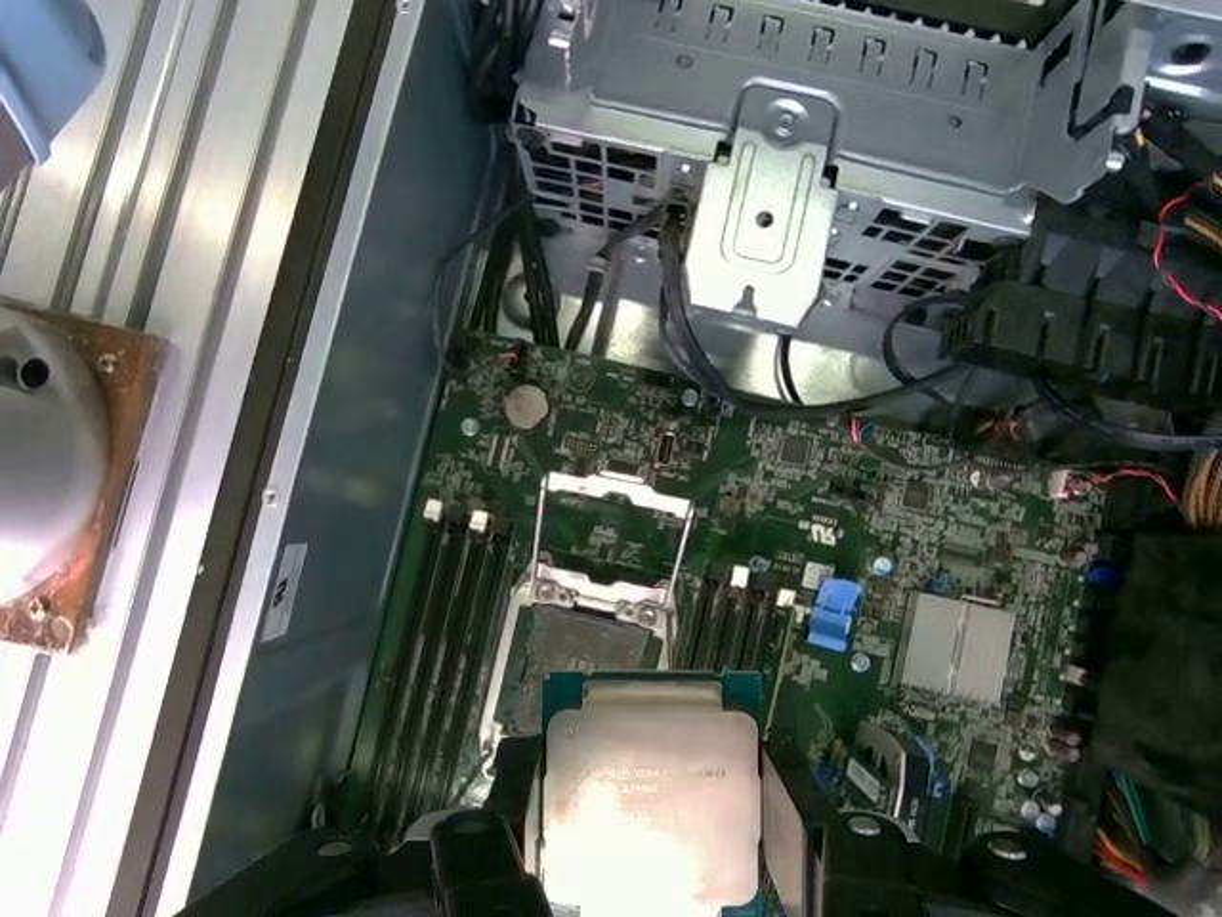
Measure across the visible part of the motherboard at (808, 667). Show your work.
Actual size ≈ 29.8 cm
Edge pixels: (398, 575), (1054, 723)
Size in the image = √((1054 − 398)² + (723 − 575)²) = 672 px
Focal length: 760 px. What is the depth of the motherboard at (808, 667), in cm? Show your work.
Depth = focal length × actual size / size in the image = 760 × 29.8 / 672 = 33.7 cm
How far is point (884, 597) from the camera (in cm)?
33.7
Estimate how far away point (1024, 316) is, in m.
0.271
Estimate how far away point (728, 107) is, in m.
0.272
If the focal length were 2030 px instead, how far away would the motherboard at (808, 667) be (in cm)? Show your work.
Depth = focal length × actual size / size in the image = 2030 × 29.8 / 672 = 90.0 cm
